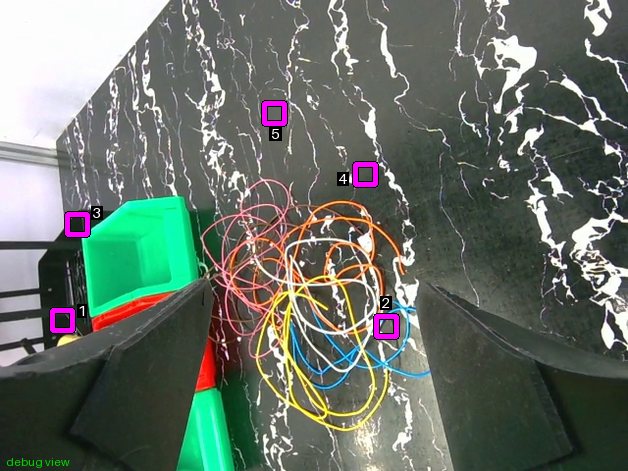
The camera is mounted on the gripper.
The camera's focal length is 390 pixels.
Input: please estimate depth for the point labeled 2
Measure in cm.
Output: 34.6cm.
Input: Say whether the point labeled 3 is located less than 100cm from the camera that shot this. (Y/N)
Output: Y.
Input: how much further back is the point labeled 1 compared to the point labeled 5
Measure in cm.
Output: 31.6cm.
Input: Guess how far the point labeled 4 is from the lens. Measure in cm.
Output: 36.1cm.
